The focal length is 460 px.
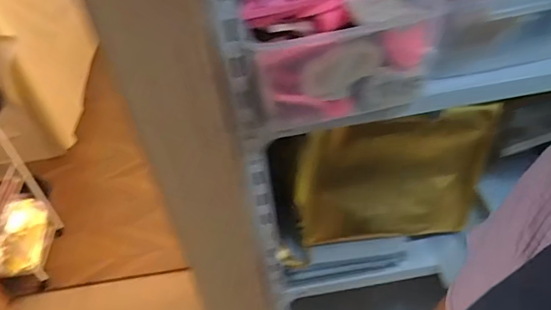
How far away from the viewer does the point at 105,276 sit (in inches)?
77.39

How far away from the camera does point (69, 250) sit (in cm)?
202.5

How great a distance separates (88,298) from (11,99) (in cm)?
119.8

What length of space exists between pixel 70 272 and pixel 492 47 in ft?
6.20

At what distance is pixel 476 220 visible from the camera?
1002 millimetres

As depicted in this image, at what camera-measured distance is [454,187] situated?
0.95 meters

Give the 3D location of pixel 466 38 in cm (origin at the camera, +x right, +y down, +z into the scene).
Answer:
(26.9, -16.4, 64.5)

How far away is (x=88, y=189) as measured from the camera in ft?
7.04

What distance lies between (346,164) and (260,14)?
1.359 ft

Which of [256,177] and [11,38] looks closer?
[256,177]

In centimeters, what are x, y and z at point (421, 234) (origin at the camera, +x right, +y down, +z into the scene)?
(32.1, 17.4, 100.4)

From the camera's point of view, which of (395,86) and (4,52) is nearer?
(395,86)

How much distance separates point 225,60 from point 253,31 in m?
0.05

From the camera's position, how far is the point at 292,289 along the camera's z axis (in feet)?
3.21

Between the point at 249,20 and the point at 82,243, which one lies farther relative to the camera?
the point at 82,243

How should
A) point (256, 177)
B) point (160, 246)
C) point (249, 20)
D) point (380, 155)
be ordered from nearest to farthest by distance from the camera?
point (249, 20), point (256, 177), point (380, 155), point (160, 246)

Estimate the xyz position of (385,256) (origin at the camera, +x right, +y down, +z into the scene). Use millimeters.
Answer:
(231, 214, 965)

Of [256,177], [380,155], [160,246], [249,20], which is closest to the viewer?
[249,20]

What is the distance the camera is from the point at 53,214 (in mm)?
2096

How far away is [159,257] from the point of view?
1984mm

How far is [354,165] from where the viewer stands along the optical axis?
0.90 metres

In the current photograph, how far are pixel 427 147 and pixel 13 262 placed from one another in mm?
1712

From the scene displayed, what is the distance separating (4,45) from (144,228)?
1.08 m
